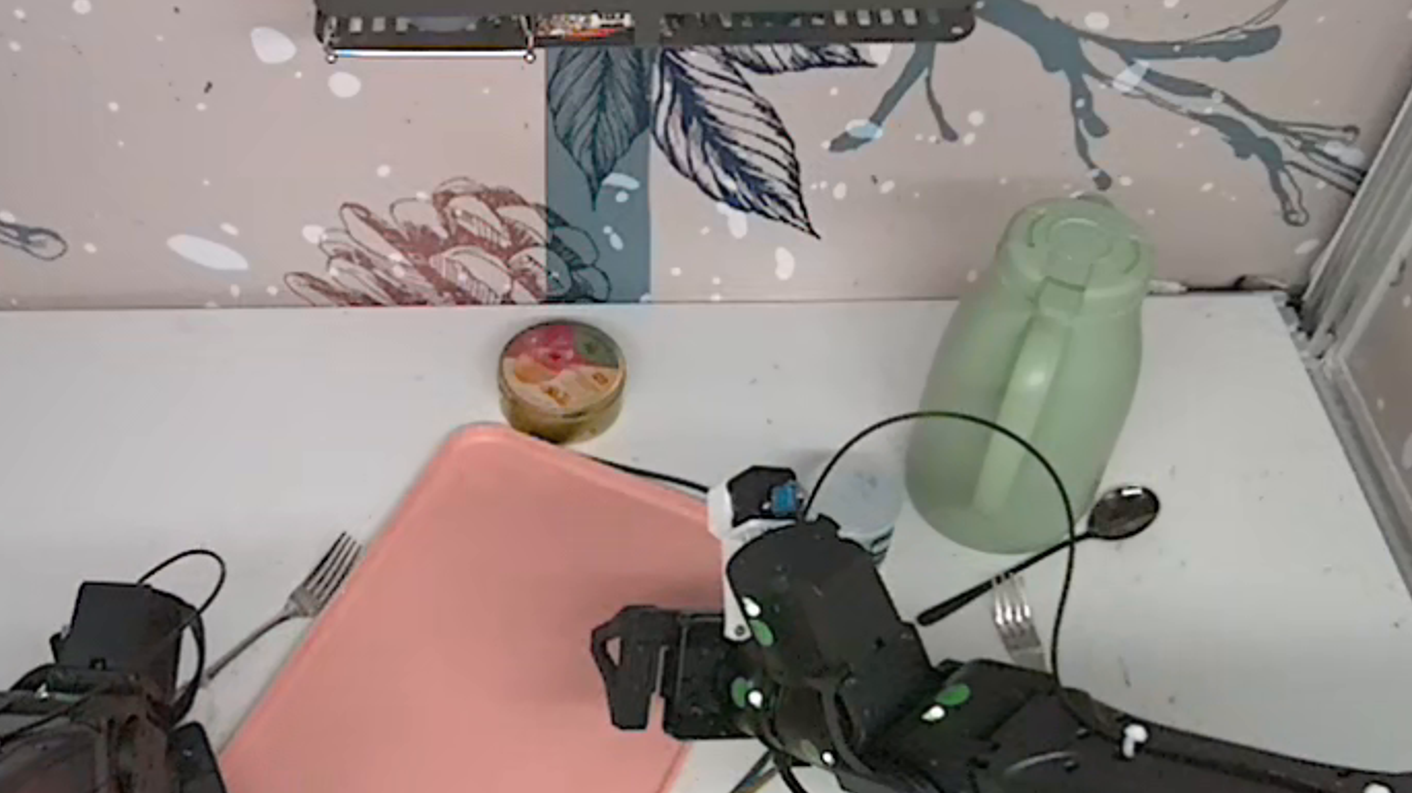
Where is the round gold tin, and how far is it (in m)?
(563, 380), 1.152 m
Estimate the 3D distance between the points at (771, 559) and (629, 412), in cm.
44.9
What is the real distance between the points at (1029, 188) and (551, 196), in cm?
39.1
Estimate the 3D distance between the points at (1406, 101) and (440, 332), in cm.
75.7
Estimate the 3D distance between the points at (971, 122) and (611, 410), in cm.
36.7
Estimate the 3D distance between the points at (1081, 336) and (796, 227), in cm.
35.9
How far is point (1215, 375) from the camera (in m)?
1.212
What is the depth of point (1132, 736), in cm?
58.8
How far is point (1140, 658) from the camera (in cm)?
104.6
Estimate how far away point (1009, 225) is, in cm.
94.7
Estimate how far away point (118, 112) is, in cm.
113.7
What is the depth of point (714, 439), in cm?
114.7
